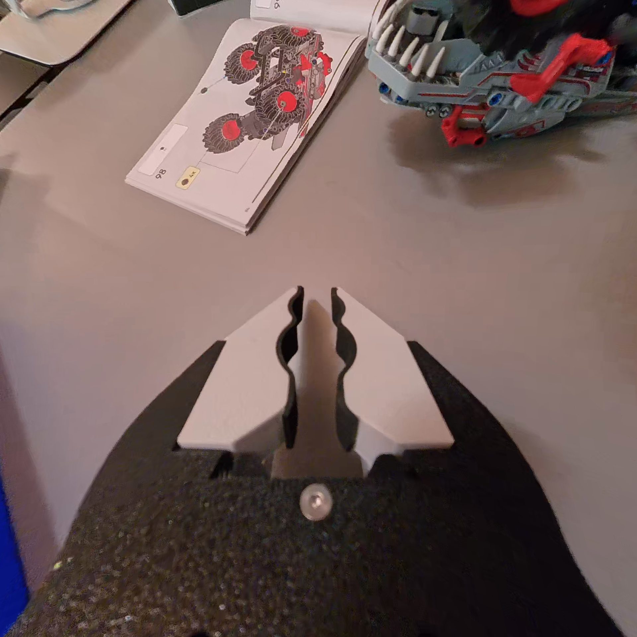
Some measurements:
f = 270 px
### farther from camera: the bench near [448, 275] or the open instruction booklet near [241, 138]?
The open instruction booklet

### Report the depth value at the spot at [443, 230].
0.165 m

### If I'm looking through this camera, how far away is the spot at [311, 312]?
0.163 m

### If I drew a straight line from the bench near [448, 275] to the open instruction booklet near [241, 138], how long would it be?
0.187 m

### Which is closer: the spot at [339, 203], the spot at [248, 399]?
The spot at [248, 399]

### Is distance camera to the spot at [625, 460] smaller than 0.2 m? (Y/N)
Y

### Estimate the distance from the camera to the spot at [339, 223].
0.178 m

### Measure how far the spot at [625, 460] and the spot at [248, 399] are from each other.
0.167 m

